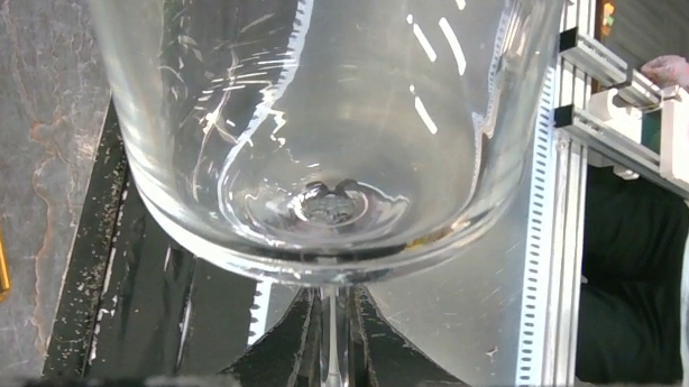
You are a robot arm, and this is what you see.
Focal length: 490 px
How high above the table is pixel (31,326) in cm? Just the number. 0.0
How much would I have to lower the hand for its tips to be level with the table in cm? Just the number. 25.3
